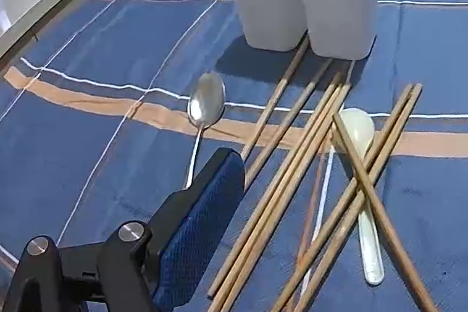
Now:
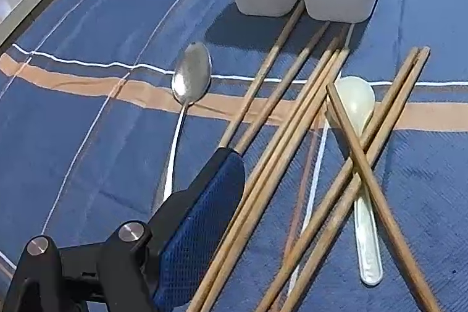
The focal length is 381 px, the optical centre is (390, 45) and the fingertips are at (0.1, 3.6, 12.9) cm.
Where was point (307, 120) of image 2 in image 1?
[315, 145]
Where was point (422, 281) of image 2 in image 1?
[418, 281]
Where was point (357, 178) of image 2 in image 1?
[361, 195]
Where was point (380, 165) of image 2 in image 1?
[380, 185]
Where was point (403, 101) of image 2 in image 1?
[399, 130]
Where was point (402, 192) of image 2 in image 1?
[399, 208]
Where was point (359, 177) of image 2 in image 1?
[362, 194]
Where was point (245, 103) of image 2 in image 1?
[257, 129]
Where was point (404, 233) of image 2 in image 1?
[402, 241]
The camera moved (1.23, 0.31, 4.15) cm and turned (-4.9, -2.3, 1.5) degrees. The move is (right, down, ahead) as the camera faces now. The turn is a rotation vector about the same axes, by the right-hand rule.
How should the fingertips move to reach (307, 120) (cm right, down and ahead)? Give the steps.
Same point in image 1: (315, 145)
Lens distortion: small
Corrected for the turn = (315, 145) rotated by (4.9, 2.3, -1.5) degrees = (334, 112)
Parallax in x = 334 − 307 = 27 px
Pixels from centre = 334 − 390 = -56 px
Depth = (focal length × move right − pixels from centre × move ahead) / parallax = (381 × 1.23 − (-56) × 4.15) / 27 = (468.63 − (-232.4)) / 27 = 701.03 / 27 = 26.0 cm
Right of the camera ≈ -5.9 cm
Down from the camera ≈ 5.3 cm
From the fingertips = (right, down, depth) − fingertips = (-5.9, 5.3, 26.0) − (0.1, 3.6, 12.9) = (-6.0, 1.7, 13.1) cm
Between the fingers? no
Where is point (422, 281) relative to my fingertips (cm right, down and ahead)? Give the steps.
Same point in image 1: (418, 281)
Lens distortion: too large to triangulate
Estimated depth ≈ 17.0 cm
Right of the camera ≈ 1.7 cm
Down from the camera ≈ 12.3 cm
From the fingertips = (right, down, depth) − fingertips = (1.7, 12.3, 17.0) − (0.1, 3.6, 12.9) = (1.6, 8.7, 4.1) cm
Between the fingers? no
